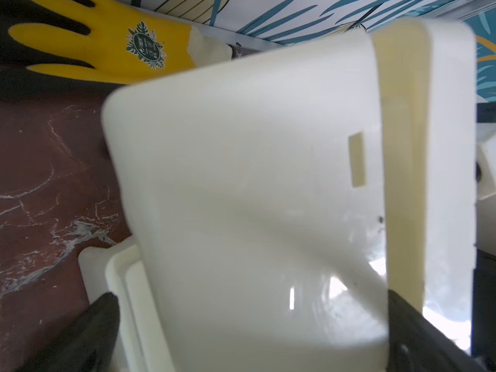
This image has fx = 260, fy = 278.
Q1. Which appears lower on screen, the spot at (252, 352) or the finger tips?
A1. The spot at (252, 352) is lower in the image.

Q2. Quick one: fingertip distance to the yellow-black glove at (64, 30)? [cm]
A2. 22 centimeters away.

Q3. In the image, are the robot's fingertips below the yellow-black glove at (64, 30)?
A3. Yes.

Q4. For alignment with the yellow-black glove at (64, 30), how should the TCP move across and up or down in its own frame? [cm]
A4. Move the gripper 14 centimeters to the left and 8 centimeters up.

